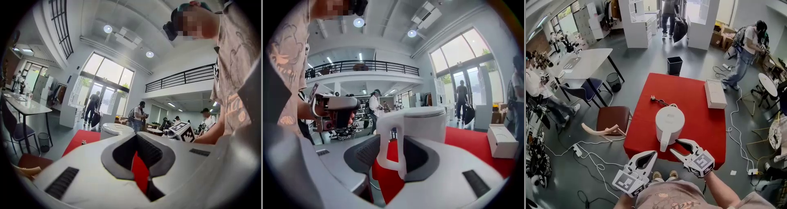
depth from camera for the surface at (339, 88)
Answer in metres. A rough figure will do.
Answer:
~2.0 metres
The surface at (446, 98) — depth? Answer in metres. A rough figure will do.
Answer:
~2.2 metres
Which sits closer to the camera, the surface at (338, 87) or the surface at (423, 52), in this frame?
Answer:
the surface at (338, 87)
